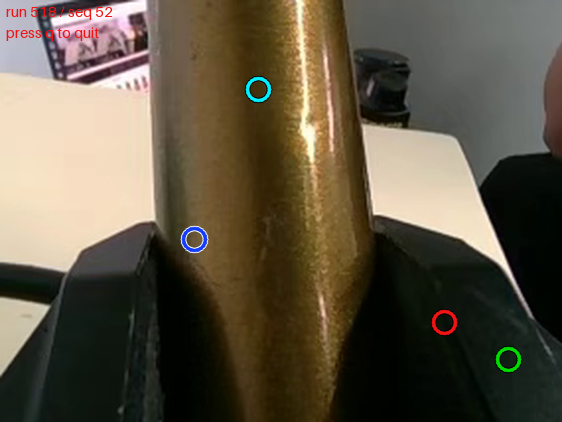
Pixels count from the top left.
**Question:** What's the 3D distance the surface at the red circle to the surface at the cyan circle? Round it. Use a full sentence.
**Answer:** A straight line from the surface at the red circle to the surface at the cyan circle would be 3 centimetres long.

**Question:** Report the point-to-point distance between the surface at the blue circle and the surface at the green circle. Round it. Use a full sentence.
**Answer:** distance from the surface at the blue circle to the surface at the green circle is roughly 3 centimetres

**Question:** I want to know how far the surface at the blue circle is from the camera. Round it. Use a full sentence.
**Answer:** The surface at the blue circle lies at roughly 8 centimetres from the camera.

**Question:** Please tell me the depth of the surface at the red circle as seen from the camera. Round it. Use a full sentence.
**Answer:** The surface at the red circle sits 7 centimetres from the camera.

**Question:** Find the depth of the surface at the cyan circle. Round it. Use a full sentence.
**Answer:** Judging by eye, the surface at the cyan circle is 9 centimetres from the camera.

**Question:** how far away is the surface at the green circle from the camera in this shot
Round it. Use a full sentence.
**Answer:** Along the camera's viewing axis, the surface at the green circle is 7 centimetres out.

